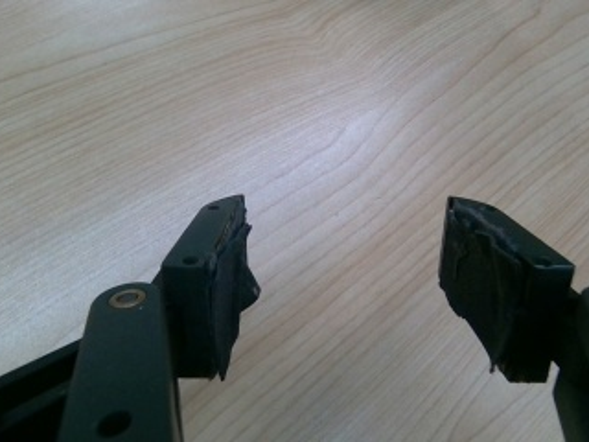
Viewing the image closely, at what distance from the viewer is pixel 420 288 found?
0.168 meters

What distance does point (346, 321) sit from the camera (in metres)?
0.158

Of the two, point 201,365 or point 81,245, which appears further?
point 81,245

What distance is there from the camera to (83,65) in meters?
0.165

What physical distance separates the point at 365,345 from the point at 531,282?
9.6 centimetres

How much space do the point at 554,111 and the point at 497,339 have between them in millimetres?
187

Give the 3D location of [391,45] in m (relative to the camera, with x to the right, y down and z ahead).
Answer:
(0.049, -0.089, 0.200)

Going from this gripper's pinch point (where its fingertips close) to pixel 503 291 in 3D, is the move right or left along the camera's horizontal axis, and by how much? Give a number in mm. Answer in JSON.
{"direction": "right", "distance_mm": 28}

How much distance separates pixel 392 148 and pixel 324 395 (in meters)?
0.110

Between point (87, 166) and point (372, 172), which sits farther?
point (372, 172)

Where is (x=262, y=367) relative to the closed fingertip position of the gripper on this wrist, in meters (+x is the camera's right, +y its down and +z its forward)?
(-0.025, 0.052, 0.036)

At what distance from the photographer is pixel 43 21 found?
166 mm

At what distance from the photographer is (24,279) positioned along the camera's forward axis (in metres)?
0.140

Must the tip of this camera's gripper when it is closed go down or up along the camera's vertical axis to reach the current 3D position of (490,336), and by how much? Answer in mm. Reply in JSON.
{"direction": "down", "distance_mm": 22}

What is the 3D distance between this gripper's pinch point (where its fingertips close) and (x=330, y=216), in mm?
58

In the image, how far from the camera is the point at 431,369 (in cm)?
16.0

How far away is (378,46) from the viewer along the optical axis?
19.8 centimetres

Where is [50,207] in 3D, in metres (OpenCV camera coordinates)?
(-0.089, -0.005, 0.147)

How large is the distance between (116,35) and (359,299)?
151mm

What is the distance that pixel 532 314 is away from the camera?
0.072m

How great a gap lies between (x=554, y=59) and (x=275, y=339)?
22.0 centimetres

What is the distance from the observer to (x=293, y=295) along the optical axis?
6.17 inches

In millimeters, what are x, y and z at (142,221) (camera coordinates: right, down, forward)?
(-57, 0, 153)

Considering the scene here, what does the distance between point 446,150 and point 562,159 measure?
0.225 feet

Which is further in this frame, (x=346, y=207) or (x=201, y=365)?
(x=346, y=207)

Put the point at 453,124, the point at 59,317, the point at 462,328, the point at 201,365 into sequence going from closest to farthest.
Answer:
the point at 201,365 < the point at 59,317 < the point at 462,328 < the point at 453,124

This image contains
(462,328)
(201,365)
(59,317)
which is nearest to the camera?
(201,365)
